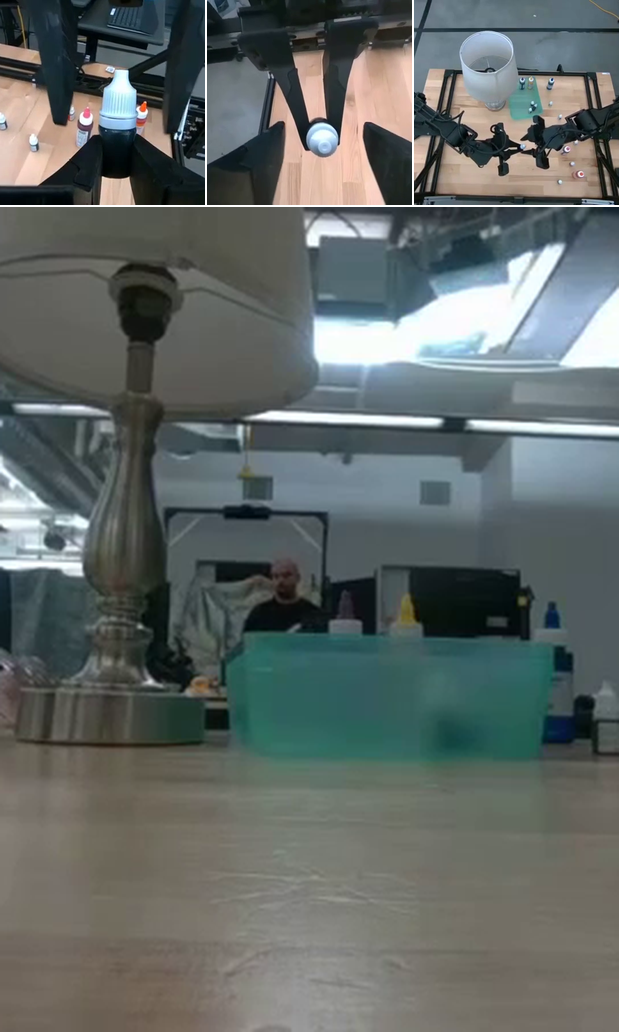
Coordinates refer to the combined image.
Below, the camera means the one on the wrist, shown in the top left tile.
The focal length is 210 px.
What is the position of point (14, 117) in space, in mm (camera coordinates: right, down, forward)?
(-228, 40, 538)

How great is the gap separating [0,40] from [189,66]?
99.34 inches

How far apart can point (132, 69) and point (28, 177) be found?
1.201 ft

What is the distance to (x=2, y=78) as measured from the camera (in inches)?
25.54

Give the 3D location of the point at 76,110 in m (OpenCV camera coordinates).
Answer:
(-0.073, 0.021, 0.594)

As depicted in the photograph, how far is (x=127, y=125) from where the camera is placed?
9.9 cm

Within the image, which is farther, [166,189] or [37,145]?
[37,145]

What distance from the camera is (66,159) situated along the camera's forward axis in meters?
0.472

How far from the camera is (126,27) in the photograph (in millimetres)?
858

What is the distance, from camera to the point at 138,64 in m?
0.563

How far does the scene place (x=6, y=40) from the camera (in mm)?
2108

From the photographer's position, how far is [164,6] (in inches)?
43.44

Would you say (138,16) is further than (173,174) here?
Yes

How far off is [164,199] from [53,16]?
8.3 centimetres

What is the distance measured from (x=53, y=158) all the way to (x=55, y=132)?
0.075 meters

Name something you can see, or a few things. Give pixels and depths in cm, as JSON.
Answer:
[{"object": "food coloring bottle", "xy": [117, 143], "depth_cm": 9.8}, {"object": "white cap", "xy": [118, 96], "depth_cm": 10.1}]

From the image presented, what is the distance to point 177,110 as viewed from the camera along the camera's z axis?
0.313 ft

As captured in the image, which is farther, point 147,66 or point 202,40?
point 147,66
